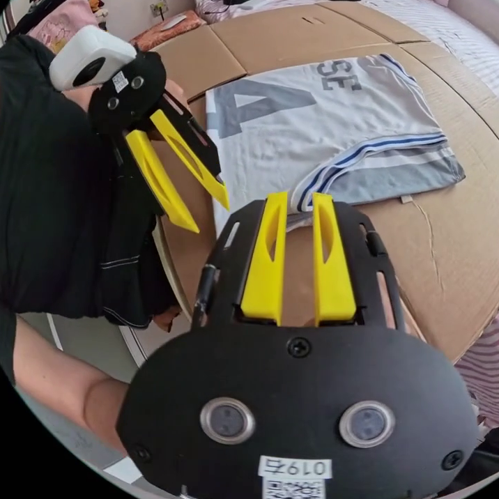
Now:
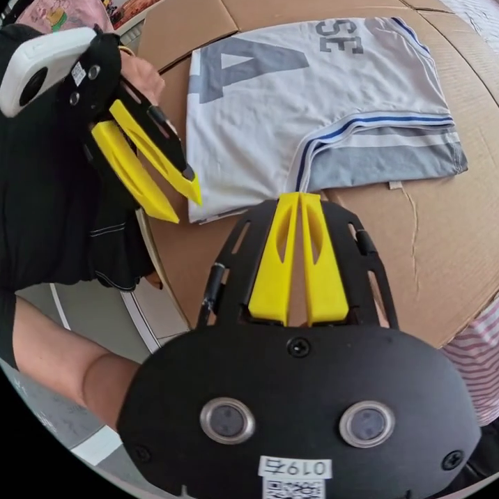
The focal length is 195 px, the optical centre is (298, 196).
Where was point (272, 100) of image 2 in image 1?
[288, 134]
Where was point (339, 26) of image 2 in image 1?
[336, 67]
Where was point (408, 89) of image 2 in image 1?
[404, 116]
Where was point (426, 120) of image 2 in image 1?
[423, 139]
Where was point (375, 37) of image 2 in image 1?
[369, 73]
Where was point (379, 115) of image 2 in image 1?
[384, 140]
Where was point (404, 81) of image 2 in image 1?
[399, 110]
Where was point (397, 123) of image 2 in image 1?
[399, 145]
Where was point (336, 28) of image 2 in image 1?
[334, 68]
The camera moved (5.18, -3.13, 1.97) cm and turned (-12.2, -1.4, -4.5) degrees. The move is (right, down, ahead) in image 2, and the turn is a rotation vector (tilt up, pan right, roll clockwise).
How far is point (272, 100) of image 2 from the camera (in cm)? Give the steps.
Same point in image 1: (288, 134)
Lens distortion: too large to triangulate
Depth ≈ 33.7 cm
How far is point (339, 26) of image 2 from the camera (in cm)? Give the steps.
Same point in image 1: (336, 67)
Lens distortion: too large to triangulate
Depth ≈ 36.9 cm
